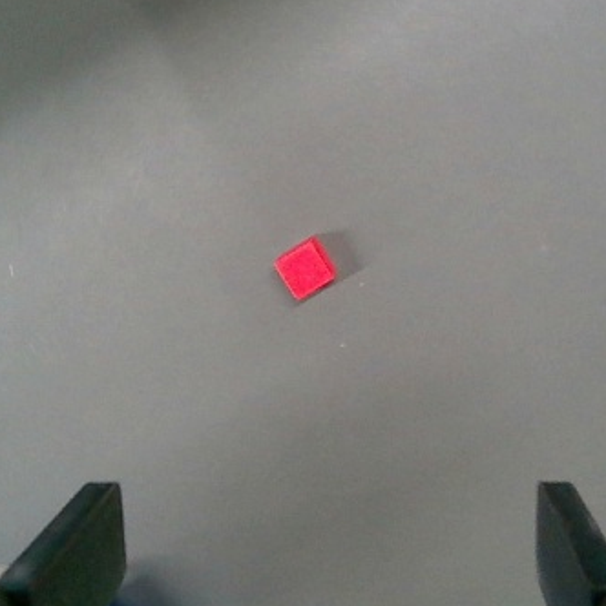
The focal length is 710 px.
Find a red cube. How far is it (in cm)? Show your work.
Location: (307, 271)
Endpoints: (284, 282), (327, 255)
Size in pixels = sqrt((327 - 284)^2 + (282 - 255)^2) = 51 px
True size: about 4.2 cm
Distance = focal length * true size / size in pixels = 710 * 4.2 / 51 = 58.5 cm
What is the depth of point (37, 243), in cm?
60.5
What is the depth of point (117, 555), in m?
0.152
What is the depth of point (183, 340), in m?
0.618
